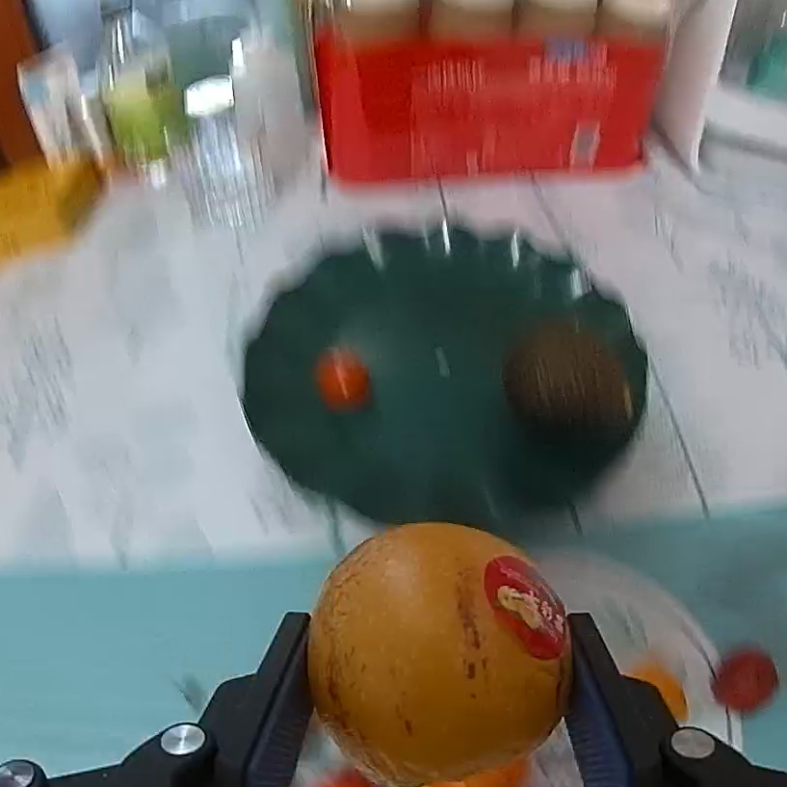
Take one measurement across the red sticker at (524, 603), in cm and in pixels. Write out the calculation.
Real span ≈ 2.2 cm
Edges: (488, 562), (565, 650)
Span in the image = √((565 − 488)² + (650 − 562)²) = 117 px
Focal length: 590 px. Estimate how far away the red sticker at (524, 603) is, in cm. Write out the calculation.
Distance = focal length × real span / span in the image = 590 × 2.2 / 117 = 11.1 cm
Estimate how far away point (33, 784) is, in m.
0.061
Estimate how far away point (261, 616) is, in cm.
28.7
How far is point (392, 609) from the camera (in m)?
0.100
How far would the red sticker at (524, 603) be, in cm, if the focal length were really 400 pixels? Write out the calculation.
Distance = focal length × real span / span in the image = 400 × 2.2 / 117 = 7.5 cm
